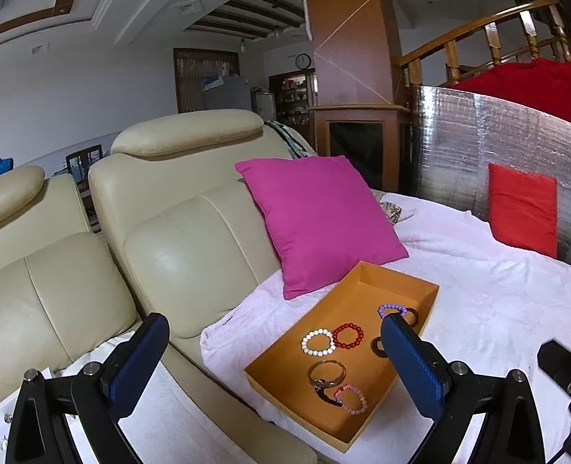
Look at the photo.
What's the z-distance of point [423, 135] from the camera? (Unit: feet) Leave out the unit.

3.4

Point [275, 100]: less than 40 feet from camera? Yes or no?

yes

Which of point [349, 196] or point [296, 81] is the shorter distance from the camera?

point [349, 196]

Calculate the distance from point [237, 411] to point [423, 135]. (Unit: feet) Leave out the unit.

4.3

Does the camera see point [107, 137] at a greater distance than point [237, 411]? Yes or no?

yes

